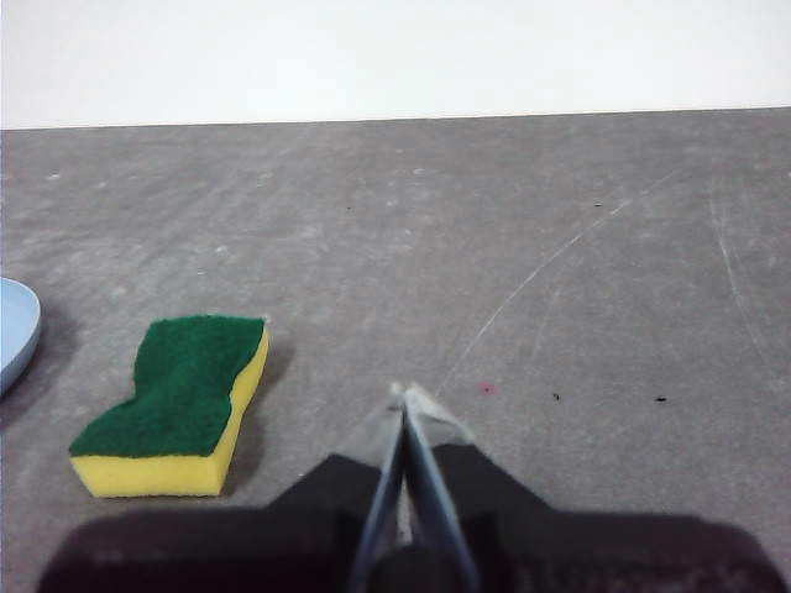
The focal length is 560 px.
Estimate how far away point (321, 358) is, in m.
0.343
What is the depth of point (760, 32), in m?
0.651
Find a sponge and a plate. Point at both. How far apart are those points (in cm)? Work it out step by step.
Sponge: pixel (166, 441), depth ≈ 24.8 cm
Plate: pixel (20, 308), depth ≈ 37.5 cm
Difference across the image ≈ 16.2 cm
Depth difference = 37.5 − 24.8 = 12.7 cm
Total distance = √(difference across the image² + depth difference²) = √(16.2² + 12.7²) = 20.6 cm
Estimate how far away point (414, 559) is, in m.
0.084
